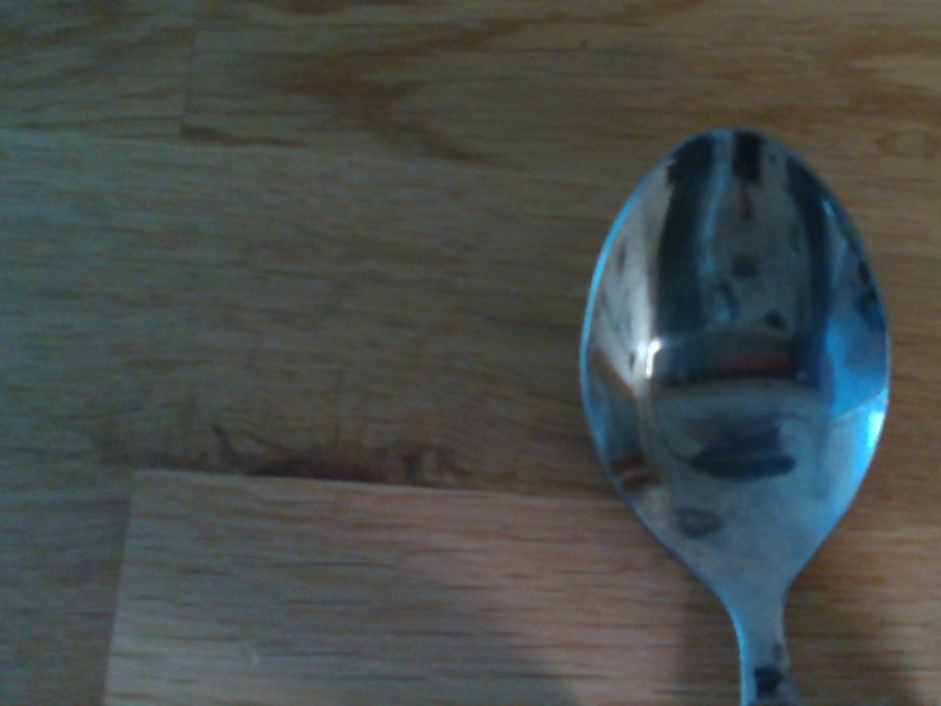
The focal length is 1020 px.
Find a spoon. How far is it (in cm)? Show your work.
Position in the image: (735, 359)
Edges: (581, 366), (871, 455)
Size in pixels = √((871 - 581)² + (455 - 366)²) = 303 px
Actual size ≈ 3.8 cm
Depth = focal length · actual size / size in pixels = 1020 · 3.8 / 303 = 12.8 cm
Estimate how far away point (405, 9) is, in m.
0.156
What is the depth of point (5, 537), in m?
0.145
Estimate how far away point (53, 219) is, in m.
0.152
